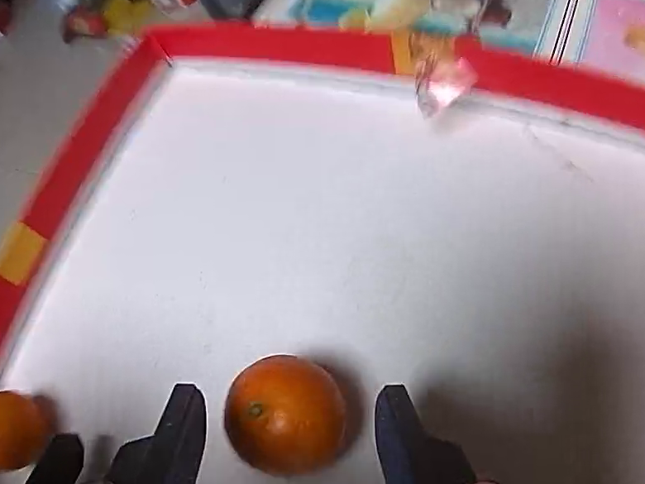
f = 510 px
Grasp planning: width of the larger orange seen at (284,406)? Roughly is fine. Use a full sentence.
Edge to edge, the larger orange seen at (284,406) spans 3 cm.
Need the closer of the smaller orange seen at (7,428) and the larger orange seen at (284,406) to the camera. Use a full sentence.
Of the two, the smaller orange seen at (7,428) and the larger orange seen at (284,406), the one nearest the camera is the larger orange.
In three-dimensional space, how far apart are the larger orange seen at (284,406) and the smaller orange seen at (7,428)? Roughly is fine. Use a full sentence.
Taking depth into account, the larger orange seen at (284,406) and the smaller orange seen at (7,428) are 11 cm apart.
